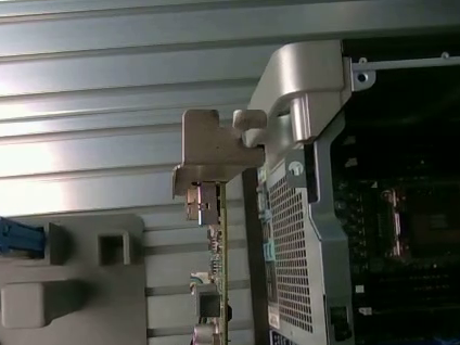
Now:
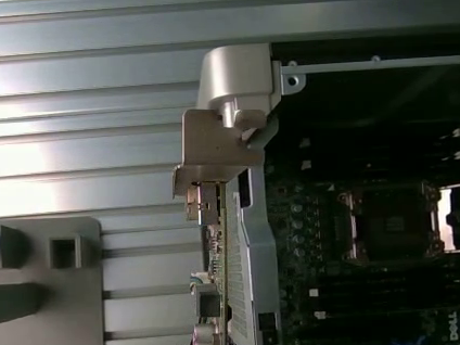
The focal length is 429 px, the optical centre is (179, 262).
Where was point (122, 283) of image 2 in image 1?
[162, 280]
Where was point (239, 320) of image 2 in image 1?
[297, 315]
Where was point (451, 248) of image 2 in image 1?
out of view
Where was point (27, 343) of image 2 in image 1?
[71, 340]
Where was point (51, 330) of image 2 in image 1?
[95, 327]
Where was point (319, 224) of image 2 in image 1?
[363, 220]
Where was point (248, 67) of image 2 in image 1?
[320, 64]
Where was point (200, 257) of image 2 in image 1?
[243, 254]
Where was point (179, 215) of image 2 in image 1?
hidden
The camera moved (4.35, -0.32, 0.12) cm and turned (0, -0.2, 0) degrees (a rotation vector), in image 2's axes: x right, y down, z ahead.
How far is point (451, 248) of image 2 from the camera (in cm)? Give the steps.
Match in image 1: out of view, so can't triangulate
Depth ≈ 38.6 cm
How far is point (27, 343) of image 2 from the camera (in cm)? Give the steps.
Match in image 1: (71, 340)
Lens distortion: small
With the camera's turn undone = (71, 340) rotated by (0, 0.2, 0) degrees = (73, 340)
Shift in x = 73 − 27 = 46 px
Pixels from centre = 73 − 179 = -106 px
Depth = (focal length × move right − pixels from centre × move ahead) ÷ shift = (429 × 4.35 − (-106) × 0.12) ÷ 46 = (1866.15 − (-12.72)) ÷ 46 = 1878.87 ÷ 46 = 40.8 cm
